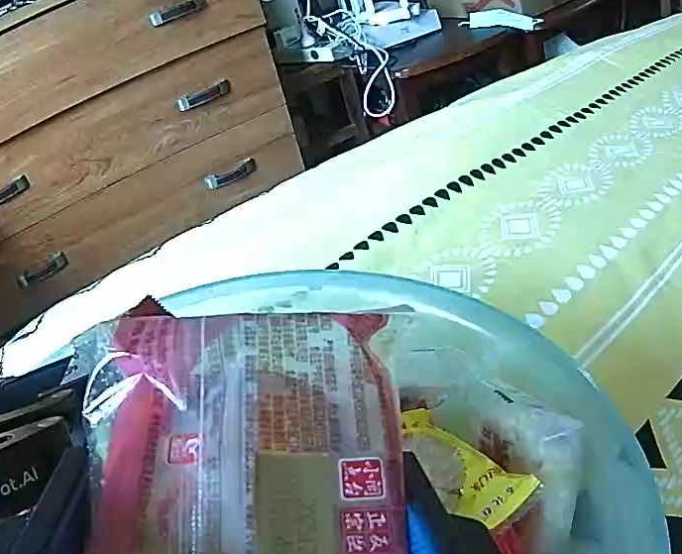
camera to the wooden dresser located at (x=85, y=113) distance pls
A: 99.3 cm
B: 62.7 cm

A

Is the spot at (x=367, y=110) located more distant from the camera compared to the bowl located at (x=601, y=400)?
A: No
B: Yes

B

Would you say the spot at (x=305, y=282) is behind the spot at (x=82, y=251), depth-wise, from the camera's view?
A: No
B: Yes

A

From the camera's point of view, is the spot at (x=272, y=34) or the spot at (x=413, y=385) farther away?
A: the spot at (x=413, y=385)
B: the spot at (x=272, y=34)

B

which one is more distant the spot at (x=345, y=419) or the spot at (x=285, y=65)
A: the spot at (x=285, y=65)
B: the spot at (x=345, y=419)

A

Roughly how far is the wooden dresser located at (x=85, y=113) from the bowl located at (x=601, y=400) in the actual scene?
A: 49.7 cm
B: 99.5 cm

B

